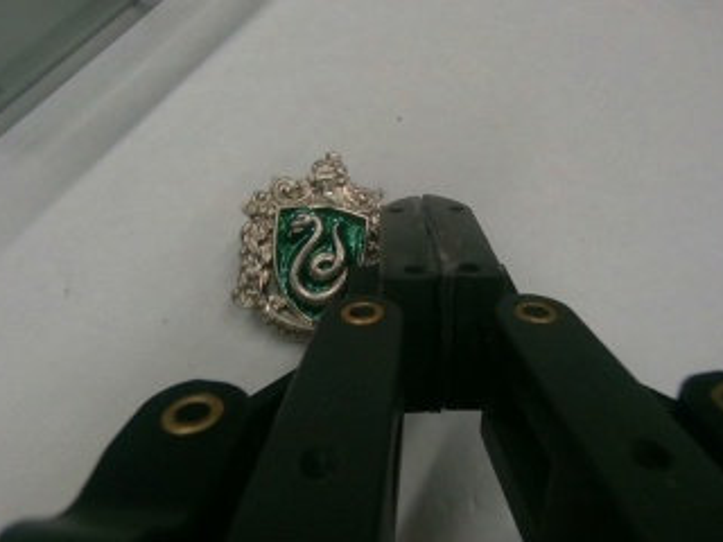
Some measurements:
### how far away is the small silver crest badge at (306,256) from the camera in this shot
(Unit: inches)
4 inches

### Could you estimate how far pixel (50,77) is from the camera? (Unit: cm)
13 centimeters

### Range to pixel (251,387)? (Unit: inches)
4 inches

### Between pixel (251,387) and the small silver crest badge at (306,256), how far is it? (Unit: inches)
1 inch

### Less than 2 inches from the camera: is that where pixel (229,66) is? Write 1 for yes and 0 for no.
0

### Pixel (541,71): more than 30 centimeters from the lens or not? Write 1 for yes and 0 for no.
0

